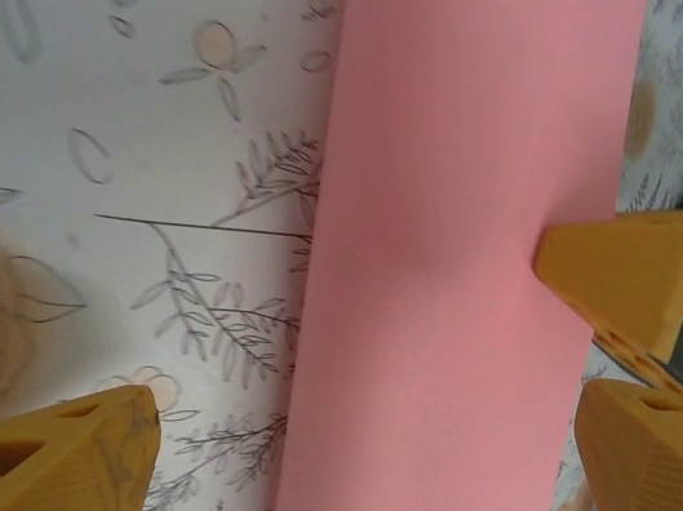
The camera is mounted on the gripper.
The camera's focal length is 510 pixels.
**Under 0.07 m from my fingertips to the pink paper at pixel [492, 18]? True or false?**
False.

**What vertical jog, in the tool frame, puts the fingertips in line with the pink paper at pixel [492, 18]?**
0.063 m up.

